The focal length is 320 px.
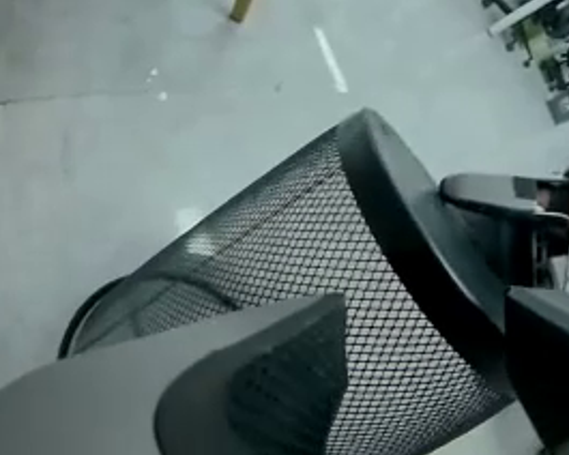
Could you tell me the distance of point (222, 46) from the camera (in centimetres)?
45.9

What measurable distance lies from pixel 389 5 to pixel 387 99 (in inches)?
15.50

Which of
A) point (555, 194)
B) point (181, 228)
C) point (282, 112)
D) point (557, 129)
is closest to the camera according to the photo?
point (555, 194)

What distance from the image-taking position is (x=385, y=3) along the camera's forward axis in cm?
74.9

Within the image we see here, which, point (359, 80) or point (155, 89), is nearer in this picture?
point (155, 89)

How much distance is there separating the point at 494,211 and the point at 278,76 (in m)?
0.415

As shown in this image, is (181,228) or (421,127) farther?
(421,127)

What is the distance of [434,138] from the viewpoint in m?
0.700

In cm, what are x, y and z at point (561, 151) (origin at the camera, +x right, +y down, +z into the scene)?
(180.6, -44.1, 158.3)

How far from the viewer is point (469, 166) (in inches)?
29.75

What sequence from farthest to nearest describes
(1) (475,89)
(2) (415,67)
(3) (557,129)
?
(3) (557,129) → (1) (475,89) → (2) (415,67)

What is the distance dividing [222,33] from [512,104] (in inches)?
53.96

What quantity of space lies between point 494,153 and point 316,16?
72.7 centimetres

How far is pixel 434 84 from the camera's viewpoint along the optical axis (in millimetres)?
776

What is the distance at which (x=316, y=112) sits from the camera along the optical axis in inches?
20.69

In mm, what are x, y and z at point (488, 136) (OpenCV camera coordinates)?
(652, -285, 887)

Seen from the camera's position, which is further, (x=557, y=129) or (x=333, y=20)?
(x=557, y=129)

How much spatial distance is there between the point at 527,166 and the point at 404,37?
78.4 cm

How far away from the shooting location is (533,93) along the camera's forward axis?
62.28 inches

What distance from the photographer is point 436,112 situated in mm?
738

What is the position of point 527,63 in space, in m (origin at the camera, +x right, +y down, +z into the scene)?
(1.658, -1.149, 1.647)

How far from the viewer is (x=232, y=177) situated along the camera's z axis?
16.91 inches

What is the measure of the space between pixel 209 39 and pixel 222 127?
0.141 m
